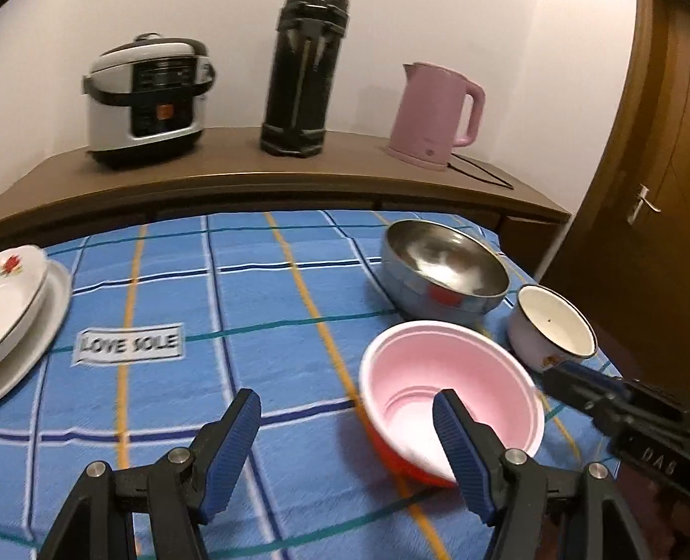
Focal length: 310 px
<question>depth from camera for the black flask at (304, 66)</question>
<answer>Roughly 37.0 centimeters</answer>
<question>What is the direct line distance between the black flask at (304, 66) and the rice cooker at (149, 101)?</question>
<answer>Roughly 22.5 centimeters</answer>
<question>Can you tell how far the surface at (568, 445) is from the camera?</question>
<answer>Roughly 18.0 centimeters</answer>
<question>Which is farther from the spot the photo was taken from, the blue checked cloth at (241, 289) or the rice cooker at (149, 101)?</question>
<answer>The rice cooker</answer>
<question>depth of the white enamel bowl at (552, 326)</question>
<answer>Roughly 29.5 centimeters</answer>
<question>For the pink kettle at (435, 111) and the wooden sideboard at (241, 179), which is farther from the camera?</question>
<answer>The pink kettle</answer>
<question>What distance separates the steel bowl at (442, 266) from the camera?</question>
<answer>Roughly 31.4 centimeters</answer>
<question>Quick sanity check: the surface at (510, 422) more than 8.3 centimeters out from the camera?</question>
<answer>Yes</answer>
